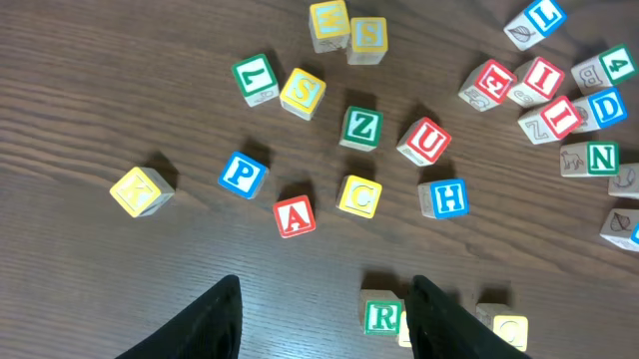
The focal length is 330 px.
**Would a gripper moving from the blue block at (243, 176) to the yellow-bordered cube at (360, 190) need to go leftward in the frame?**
No.

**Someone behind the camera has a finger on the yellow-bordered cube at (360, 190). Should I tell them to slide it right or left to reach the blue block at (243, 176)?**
Left.

